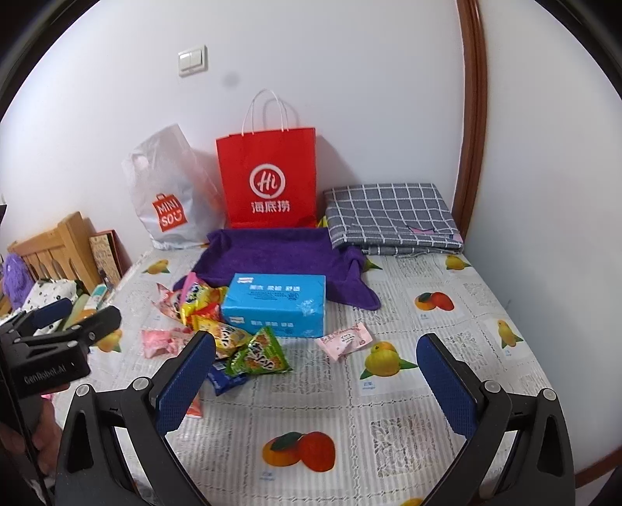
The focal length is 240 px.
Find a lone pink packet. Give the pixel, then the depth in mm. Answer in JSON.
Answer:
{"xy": [344, 341], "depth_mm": 335}

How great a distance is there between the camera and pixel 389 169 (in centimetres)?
63.0

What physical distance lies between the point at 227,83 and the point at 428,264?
0.69m

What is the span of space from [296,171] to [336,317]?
1.091 feet

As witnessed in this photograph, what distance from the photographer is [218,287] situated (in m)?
0.42

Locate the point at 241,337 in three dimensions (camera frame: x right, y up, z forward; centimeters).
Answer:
(-9.9, -9.7, 29.9)

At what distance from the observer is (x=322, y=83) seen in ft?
1.60

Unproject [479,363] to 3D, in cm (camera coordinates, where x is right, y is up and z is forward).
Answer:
(25.2, -15.1, 28.3)

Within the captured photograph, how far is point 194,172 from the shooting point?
19.68 inches

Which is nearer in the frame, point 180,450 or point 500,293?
point 180,450

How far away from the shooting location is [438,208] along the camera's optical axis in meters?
0.60

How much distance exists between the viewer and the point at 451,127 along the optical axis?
1.782ft

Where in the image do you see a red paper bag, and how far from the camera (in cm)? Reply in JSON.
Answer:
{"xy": [268, 179], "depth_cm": 52.1}

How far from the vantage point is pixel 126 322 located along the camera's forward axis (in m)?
0.36

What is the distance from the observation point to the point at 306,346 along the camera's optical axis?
13.54 inches

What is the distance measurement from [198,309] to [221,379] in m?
0.12

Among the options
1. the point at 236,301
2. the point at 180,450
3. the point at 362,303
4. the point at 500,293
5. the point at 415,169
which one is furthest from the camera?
the point at 415,169

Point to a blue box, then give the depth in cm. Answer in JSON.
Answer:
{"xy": [278, 304], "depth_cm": 33.5}

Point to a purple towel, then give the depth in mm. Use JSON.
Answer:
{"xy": [280, 253], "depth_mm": 547}

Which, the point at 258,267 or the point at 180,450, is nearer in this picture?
the point at 180,450

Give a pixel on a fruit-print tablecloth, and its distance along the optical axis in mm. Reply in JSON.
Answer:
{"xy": [296, 420], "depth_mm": 245}

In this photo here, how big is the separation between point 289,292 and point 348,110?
49.9cm

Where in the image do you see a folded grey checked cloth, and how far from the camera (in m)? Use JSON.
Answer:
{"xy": [389, 218], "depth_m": 0.577}
